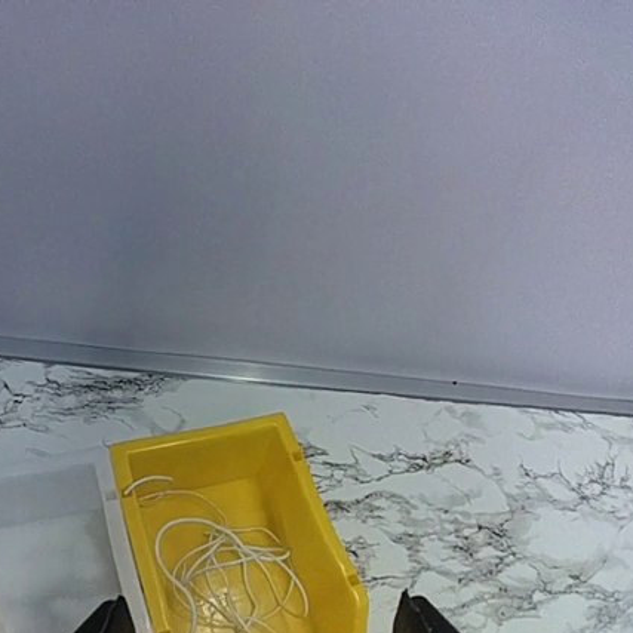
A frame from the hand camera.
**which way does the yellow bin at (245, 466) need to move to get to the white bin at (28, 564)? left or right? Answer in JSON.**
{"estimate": "left"}

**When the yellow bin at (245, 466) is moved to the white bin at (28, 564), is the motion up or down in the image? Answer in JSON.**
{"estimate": "down"}

